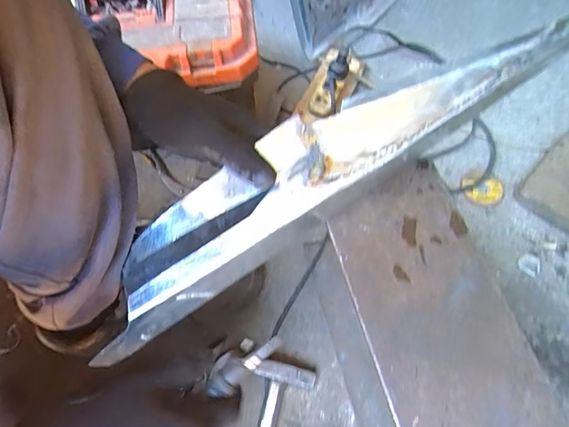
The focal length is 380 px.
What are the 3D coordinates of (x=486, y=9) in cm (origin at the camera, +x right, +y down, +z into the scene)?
(45.6, -46.0, 88.7)

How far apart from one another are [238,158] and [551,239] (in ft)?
1.843

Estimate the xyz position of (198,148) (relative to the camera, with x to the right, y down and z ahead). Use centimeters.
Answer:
(-7.2, -5.4, 31.7)

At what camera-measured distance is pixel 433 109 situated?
1.105 ft

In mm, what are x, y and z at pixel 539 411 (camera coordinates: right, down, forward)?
(190, 148, 290)

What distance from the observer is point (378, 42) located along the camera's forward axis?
2.565 feet

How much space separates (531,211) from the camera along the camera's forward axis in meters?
0.637

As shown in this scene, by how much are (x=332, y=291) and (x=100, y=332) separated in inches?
12.77

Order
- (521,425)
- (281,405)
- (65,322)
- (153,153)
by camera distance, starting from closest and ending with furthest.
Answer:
(521,425)
(65,322)
(281,405)
(153,153)

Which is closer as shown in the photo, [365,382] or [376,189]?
[376,189]

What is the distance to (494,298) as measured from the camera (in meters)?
0.329

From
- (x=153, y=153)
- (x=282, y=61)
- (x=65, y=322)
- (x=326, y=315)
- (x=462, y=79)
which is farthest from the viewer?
(x=282, y=61)

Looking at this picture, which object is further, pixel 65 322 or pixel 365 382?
pixel 365 382

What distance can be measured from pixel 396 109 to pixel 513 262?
0.413 metres

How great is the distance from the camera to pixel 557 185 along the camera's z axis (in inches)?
24.51

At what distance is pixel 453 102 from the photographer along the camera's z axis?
33.2 cm

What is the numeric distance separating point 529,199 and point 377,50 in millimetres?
412

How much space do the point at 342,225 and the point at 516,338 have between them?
16.6 centimetres

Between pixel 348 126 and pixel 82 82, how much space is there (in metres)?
0.209

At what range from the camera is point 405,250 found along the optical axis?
13.83 inches

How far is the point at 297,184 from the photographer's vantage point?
32.2 centimetres

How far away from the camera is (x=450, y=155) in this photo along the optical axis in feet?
2.295
